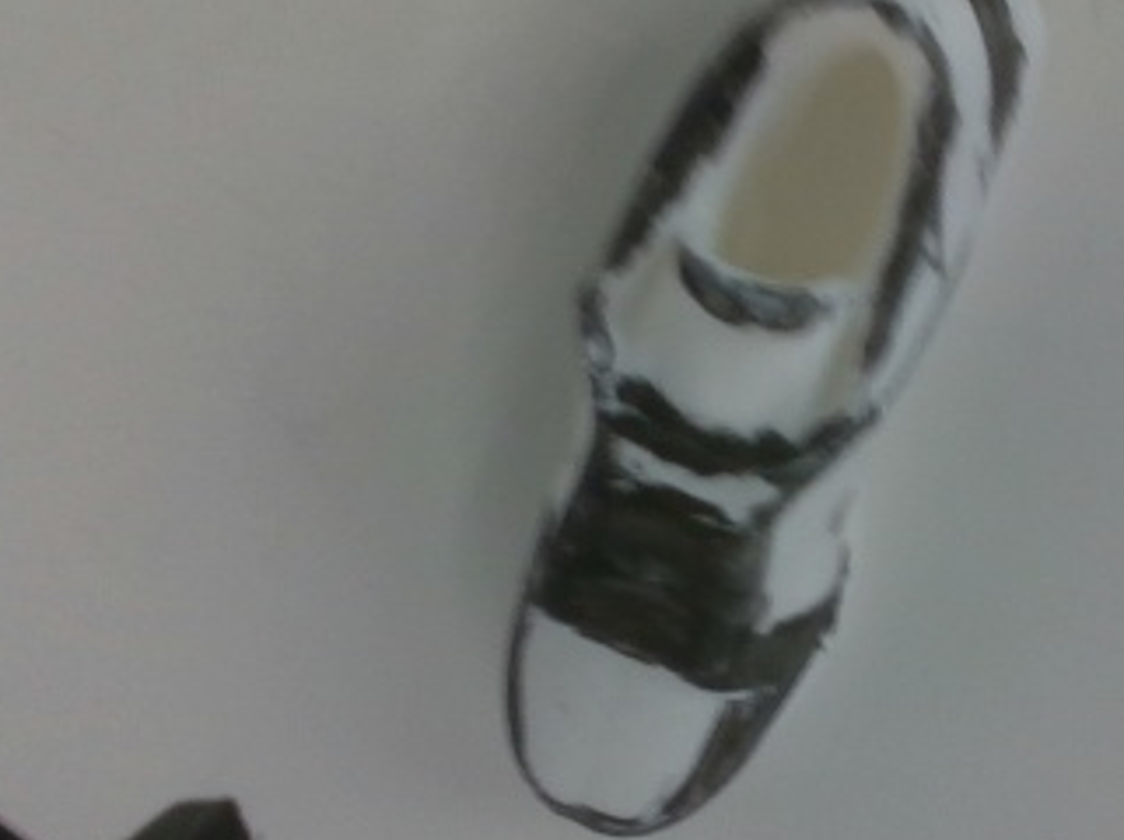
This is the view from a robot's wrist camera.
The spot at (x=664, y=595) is 0.05 m above the table.
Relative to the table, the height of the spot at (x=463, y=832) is 0.00 m.
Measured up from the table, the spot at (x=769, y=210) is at 0.06 m.
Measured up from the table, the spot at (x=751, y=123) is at 0.05 m.
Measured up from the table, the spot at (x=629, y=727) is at 0.04 m.
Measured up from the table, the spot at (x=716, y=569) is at 0.05 m.
